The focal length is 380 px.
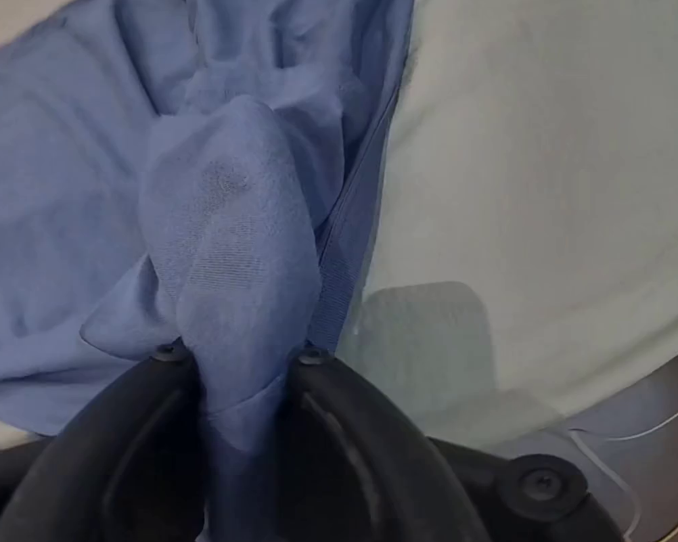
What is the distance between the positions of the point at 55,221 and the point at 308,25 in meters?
0.202

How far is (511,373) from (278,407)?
0.312 ft

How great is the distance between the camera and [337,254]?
16.2cm

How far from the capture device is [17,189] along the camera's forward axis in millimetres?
203

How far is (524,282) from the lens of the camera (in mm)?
153

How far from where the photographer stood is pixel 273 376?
10.0 cm

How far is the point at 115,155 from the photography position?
0.629 ft

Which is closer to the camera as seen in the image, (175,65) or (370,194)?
(370,194)

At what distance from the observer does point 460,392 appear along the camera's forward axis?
0.479ft

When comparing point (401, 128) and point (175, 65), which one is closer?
point (401, 128)

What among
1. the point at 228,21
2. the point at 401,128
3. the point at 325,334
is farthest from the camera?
the point at 228,21

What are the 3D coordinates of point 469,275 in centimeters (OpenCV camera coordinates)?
(5.4, 0.4, 15.8)

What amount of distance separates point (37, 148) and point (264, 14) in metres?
0.200

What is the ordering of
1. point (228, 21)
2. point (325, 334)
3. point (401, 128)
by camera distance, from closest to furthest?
point (325, 334) < point (401, 128) < point (228, 21)

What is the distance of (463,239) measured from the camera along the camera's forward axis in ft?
0.534

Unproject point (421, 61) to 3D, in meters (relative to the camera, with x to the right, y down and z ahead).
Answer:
(0.052, -0.114, 0.195)

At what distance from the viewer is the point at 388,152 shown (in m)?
0.181

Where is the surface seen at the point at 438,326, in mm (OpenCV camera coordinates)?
(40, 23, 155)

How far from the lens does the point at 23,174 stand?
0.682 ft

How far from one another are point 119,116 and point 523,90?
246mm

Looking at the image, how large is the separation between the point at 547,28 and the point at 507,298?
0.169m

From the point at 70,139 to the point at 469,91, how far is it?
10.18 inches

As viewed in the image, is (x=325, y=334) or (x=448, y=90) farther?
(x=448, y=90)
